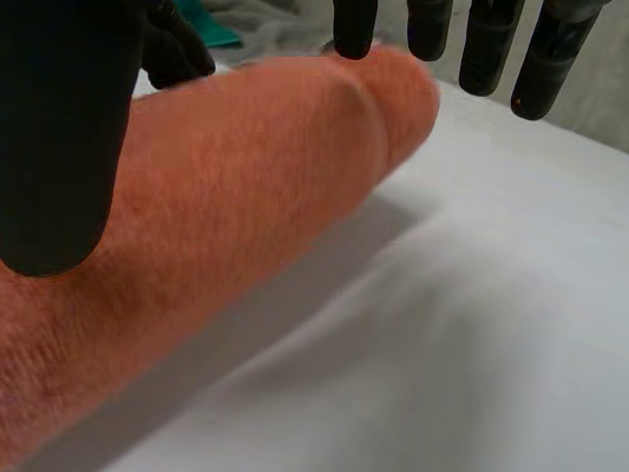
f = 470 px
Operator: Estimate how far from the lens the spot at (247,347) is. [meters] Use a full sentence.
Robot: In this image, the depth of the spot at (247,347) is roughly 0.188 m.
Operator: The spot at (596,84) and the spot at (558,340): which is further from the camera? Use a full sentence.
Robot: When the spot at (596,84) and the spot at (558,340) are compared by camera distance, the farther is the spot at (596,84).
Operator: How much further away from here is the spot at (272,347) than the spot at (126,315)? [meters] Use a full sentence.
Robot: From the viewpoint, the spot at (272,347) is farther than the spot at (126,315) by approximately 0.053 m.
Operator: Estimate the distance that separates the spot at (617,146) and the spot at (558,340). [meters] Use a full sentence.
Robot: Between the spot at (617,146) and the spot at (558,340), the distance is 0.449 m.
Operator: How far is the spot at (617,146) from where the picture was taken? [meters] Use a full sentence.
Robot: The z-distance from the camera to the spot at (617,146) is 0.551 m.
Operator: Give the depth of the spot at (43,460) relative to the camera. [meters] Use a full sentence.
Robot: From where the picture was taken, the spot at (43,460) is about 0.141 m away.
Operator: What is the true 3D distance from the spot at (43,460) to the spot at (126,315)? [meters] Use a full sentence.
Robot: Measured point to point, the spot at (43,460) and the spot at (126,315) are 0.050 m apart.
